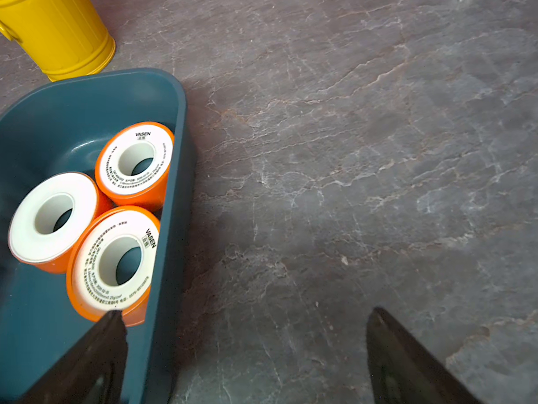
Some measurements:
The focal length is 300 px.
Operator: From the hand camera, give the yellow pen bucket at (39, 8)'s vertical offset from the gripper centerline. No need to be exact.
Robot: Jog 81 millimetres up.
Operator: For this frame, decide whether the end effector is aligned with the orange sealing tape roll at (142, 142) to within 40 millimetres. (Y/N)
Robot: N
Operator: how much further forward from fingertips to the yellow pen bucket
No need to be exact.
Robot: About 258 millimetres along the axis.
Operator: how far ahead along the gripper direction is the orange sealing tape roll at (142, 142)
No need to be exact.
Robot: The orange sealing tape roll at (142, 142): 168 millimetres.
Operator: Side offset from my fingertips to the yellow pen bucket? No need to be exact.
Robot: Best guess: 201 millimetres to the left.
